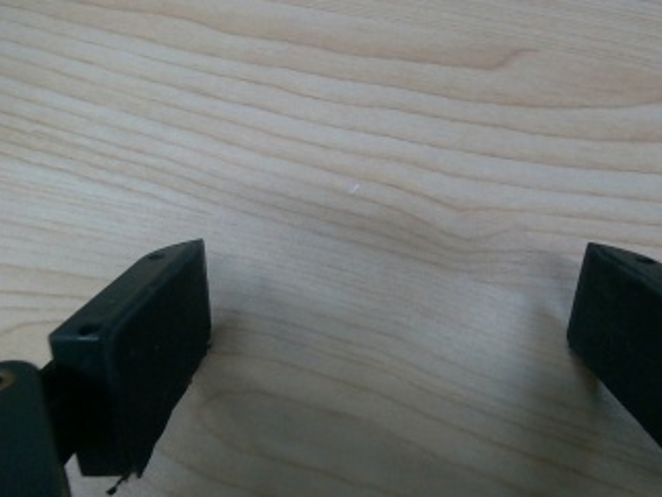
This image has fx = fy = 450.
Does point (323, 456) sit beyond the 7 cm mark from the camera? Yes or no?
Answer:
Yes
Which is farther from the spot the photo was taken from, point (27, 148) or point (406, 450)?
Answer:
Point (27, 148)
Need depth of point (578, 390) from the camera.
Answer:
9.5 cm
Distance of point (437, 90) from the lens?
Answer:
13.6 cm
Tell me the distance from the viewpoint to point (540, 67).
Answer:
14.0 cm
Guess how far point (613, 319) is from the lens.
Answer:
7.7 cm
